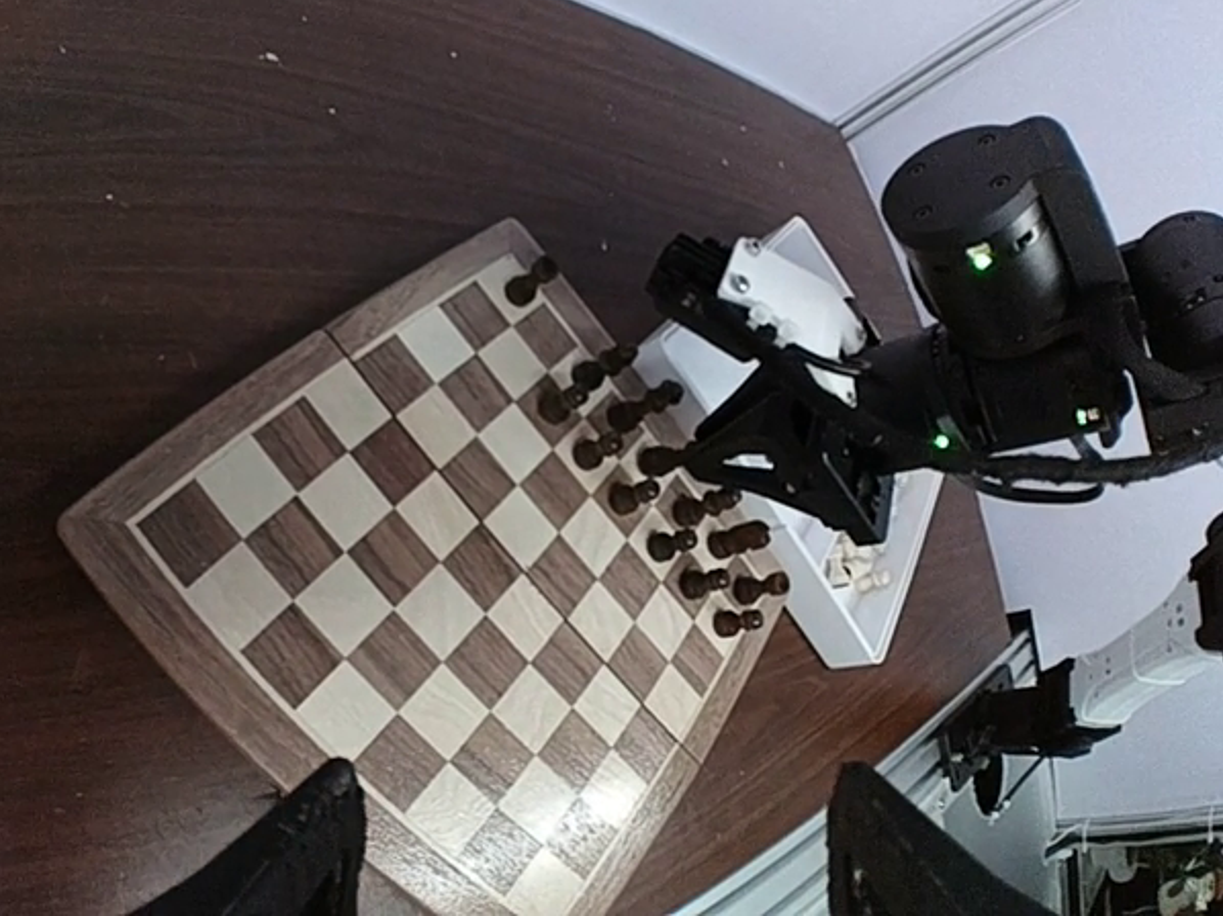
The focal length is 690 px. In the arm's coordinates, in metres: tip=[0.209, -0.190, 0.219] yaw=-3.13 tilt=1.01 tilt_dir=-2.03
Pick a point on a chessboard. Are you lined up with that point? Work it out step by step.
Chessboard: at (379, 567)
Going straight down, the gripper lands at: (297, 745)
Gap right in the picture: about 0.021 m
Gap up in the picture: about 0.077 m
Picture right, in the arm's axes = (cos(yaw), sin(yaw)) = (cos(-3.13), sin(-3.13)) = (-1.000, -0.012)
Picture up, in the arm's axes = (-sin(yaw), cos(yaw)) = (0.012, -1.000)
Move = gap right * picture right + gap up * picture up = 0.021 * (-1.000, -0.012) + 0.077 * (0.012, -1.000) = (-0.020, -0.077) m
Goal = tip + move = (0.209, -0.190) + (-0.020, -0.077) = (0.189, -0.267) m
Distance to move = sqrt((-0.020)^2 + (-0.077)^2) = 0.080 m
Lined up (within 0.02 m)? 0.080 >= 0.02, so no
